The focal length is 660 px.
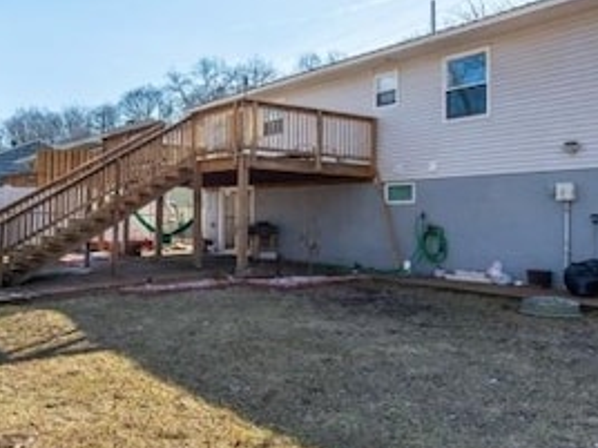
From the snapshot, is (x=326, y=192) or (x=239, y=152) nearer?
(x=239, y=152)

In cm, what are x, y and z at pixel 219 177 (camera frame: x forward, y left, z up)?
(1293, 162, 90)

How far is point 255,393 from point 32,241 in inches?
270

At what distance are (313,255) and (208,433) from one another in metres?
10.6

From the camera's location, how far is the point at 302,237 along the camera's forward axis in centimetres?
1485

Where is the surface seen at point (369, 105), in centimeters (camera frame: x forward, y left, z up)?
(1352, -127, 230)

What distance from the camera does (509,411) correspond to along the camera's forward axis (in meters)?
4.71

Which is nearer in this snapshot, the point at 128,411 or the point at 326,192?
the point at 128,411

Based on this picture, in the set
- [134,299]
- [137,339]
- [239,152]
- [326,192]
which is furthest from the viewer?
[326,192]

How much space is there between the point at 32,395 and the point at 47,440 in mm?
1008

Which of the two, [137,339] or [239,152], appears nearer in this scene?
[137,339]

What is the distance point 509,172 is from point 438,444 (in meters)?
7.87

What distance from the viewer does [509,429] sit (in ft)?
14.3

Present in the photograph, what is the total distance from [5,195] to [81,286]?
34.4 ft

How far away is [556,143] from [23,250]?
831 centimetres

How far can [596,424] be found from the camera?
14.9ft

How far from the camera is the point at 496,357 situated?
6257 millimetres

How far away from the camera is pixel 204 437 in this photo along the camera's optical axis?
385 centimetres

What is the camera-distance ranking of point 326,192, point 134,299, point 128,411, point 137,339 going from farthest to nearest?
point 326,192 → point 134,299 → point 137,339 → point 128,411

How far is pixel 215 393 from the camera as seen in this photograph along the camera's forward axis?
4814 mm

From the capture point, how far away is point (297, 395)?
485cm

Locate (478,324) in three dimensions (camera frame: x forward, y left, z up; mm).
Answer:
(7924, -1964, -1156)

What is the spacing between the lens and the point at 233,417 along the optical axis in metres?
4.27
